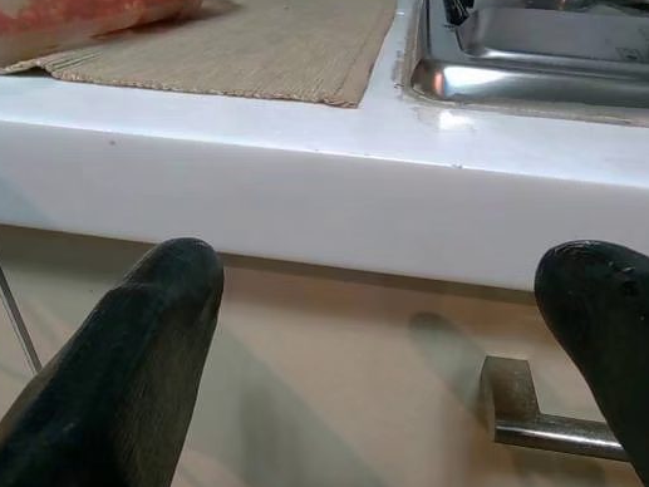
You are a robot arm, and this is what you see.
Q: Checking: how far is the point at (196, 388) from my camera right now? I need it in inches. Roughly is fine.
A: Its depth is about 4 inches.
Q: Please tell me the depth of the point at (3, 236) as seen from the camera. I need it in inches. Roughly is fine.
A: Somewhere near 8 inches.
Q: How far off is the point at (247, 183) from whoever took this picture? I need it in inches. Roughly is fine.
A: The depth is 6 inches.
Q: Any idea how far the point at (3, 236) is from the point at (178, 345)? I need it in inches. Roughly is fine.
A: Roughly 6 inches.
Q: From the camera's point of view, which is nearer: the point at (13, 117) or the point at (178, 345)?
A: The point at (178, 345) is nearer the lens.
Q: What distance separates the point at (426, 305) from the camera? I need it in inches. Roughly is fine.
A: It's 7 inches away.
